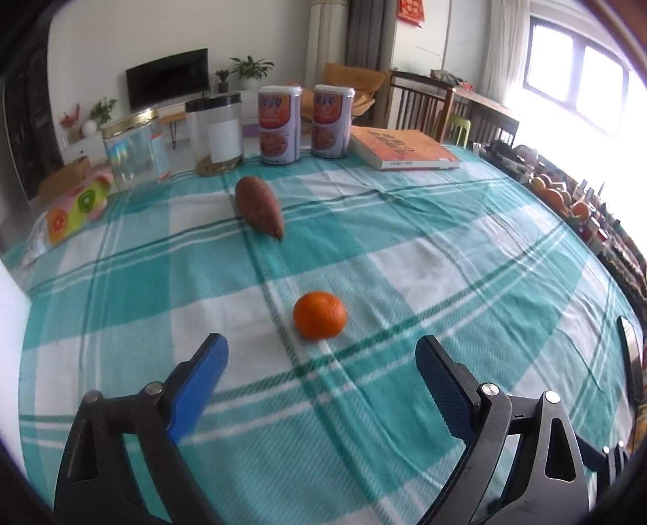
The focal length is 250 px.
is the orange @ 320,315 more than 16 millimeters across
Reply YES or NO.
YES
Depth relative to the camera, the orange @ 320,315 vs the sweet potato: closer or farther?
closer
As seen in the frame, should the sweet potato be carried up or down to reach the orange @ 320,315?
down
